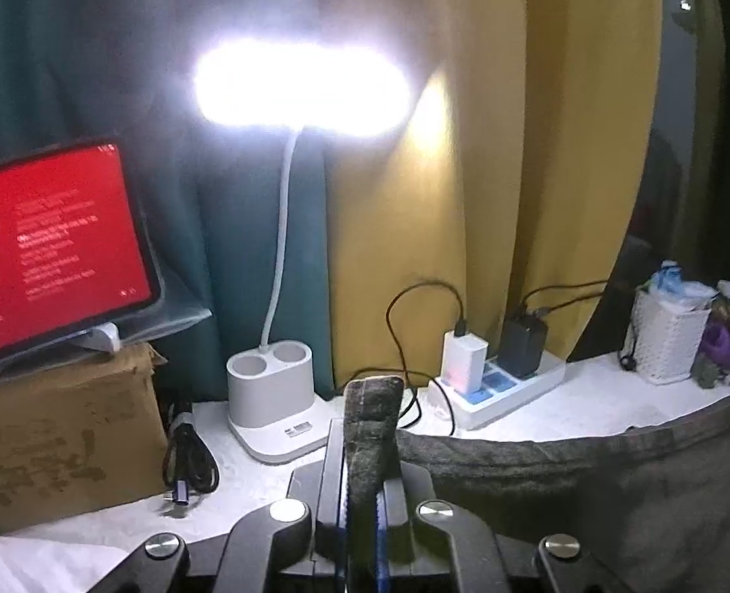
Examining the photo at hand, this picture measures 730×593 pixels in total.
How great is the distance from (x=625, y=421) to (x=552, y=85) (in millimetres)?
393

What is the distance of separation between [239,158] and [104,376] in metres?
0.200

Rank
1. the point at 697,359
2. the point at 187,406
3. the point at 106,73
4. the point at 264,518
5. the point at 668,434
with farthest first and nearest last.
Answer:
the point at 697,359 → the point at 187,406 → the point at 106,73 → the point at 668,434 → the point at 264,518

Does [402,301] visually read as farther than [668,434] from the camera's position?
Yes

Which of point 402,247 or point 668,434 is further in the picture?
point 402,247

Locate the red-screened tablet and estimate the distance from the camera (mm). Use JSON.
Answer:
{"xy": [23, 257], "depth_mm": 230}

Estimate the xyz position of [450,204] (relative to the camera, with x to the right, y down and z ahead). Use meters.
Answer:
(0.076, -0.084, 0.355)

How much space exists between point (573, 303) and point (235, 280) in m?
0.408

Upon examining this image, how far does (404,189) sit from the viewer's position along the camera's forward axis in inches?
14.00

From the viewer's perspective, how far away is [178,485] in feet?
0.918

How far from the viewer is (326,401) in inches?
17.49

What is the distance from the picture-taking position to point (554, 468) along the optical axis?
0.154m

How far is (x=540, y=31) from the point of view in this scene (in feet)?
1.126

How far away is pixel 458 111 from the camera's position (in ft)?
1.043

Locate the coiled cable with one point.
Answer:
(187, 459)

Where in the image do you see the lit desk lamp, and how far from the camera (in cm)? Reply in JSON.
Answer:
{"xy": [298, 85], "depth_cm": 26.2}

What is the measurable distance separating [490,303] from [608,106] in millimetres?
271

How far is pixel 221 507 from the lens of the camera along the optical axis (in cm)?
28.8

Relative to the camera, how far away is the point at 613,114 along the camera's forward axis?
13.65 inches

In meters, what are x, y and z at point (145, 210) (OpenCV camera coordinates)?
(-0.188, -0.077, 0.308)

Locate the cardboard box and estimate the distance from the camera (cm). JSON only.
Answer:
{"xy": [23, 440], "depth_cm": 20.2}

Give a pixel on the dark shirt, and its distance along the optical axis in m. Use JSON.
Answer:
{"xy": [628, 506], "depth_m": 0.140}
